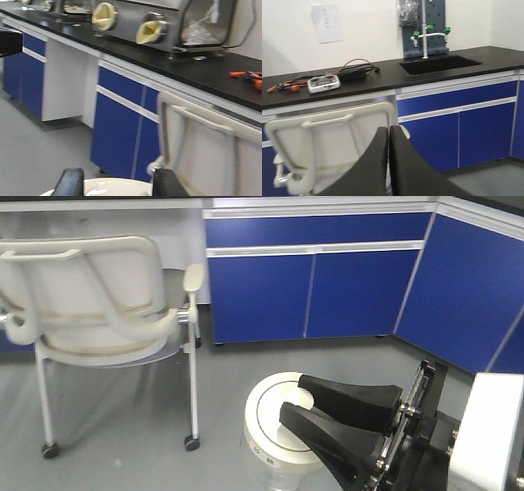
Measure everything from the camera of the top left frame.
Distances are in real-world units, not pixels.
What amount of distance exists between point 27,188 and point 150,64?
93.7 centimetres

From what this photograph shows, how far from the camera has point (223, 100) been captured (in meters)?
1.388

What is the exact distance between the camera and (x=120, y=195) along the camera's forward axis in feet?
0.372

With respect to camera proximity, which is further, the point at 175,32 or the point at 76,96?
the point at 76,96

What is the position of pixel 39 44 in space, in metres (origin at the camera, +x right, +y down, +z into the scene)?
(-0.620, -0.365, 2.581)

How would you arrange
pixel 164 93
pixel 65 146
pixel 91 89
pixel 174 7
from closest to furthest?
pixel 164 93
pixel 174 7
pixel 65 146
pixel 91 89

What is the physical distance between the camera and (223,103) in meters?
1.388

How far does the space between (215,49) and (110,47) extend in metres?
0.546

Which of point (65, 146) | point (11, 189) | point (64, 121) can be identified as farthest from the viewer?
point (64, 121)

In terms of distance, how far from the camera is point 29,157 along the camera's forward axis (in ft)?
7.581

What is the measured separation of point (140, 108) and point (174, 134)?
0.773 metres

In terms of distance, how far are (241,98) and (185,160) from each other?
454 millimetres

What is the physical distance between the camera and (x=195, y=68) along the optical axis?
5.595 feet

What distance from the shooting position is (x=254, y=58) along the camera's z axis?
2094 mm

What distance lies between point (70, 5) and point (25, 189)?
138.1cm

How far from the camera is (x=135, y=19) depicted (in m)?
1.980

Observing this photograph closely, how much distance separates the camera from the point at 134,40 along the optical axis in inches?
78.91

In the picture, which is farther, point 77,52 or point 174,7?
point 77,52

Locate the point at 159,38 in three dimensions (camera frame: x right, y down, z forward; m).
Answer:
(0.136, -0.288, 1.842)

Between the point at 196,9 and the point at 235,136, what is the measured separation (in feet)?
3.761

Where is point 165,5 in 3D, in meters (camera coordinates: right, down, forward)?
(0.162, -0.436, 1.803)

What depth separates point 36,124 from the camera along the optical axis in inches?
110.67

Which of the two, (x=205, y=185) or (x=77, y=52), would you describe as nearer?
(x=205, y=185)
